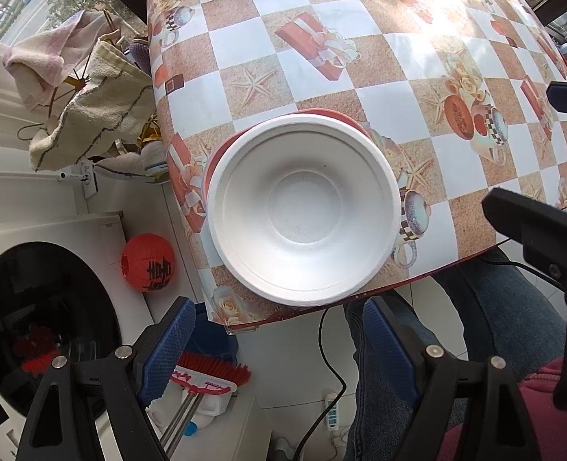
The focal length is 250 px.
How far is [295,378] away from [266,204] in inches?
33.71

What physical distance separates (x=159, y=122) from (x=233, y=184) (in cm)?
13.7

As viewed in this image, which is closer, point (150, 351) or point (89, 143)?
point (150, 351)

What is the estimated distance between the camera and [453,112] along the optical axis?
0.655ft

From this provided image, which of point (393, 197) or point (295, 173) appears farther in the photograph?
point (295, 173)

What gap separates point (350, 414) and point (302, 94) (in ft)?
3.721

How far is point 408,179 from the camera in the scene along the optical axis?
21.2 centimetres

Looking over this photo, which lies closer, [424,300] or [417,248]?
[417,248]

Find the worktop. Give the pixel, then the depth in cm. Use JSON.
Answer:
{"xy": [325, 58], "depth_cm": 20.7}

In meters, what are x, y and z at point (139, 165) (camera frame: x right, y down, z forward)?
(-0.413, -0.187, 0.619)

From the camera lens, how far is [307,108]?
0.702 feet

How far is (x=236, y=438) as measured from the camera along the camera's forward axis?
1.958 feet

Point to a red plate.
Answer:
[327,114]

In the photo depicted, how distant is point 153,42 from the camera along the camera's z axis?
0.718ft

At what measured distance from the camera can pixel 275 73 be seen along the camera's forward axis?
0.697 ft

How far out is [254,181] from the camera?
0.653 ft

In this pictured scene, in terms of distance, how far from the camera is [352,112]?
211mm

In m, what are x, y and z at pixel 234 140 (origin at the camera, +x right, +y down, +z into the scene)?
(-0.045, -0.083, 0.218)

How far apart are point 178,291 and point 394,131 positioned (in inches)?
33.36
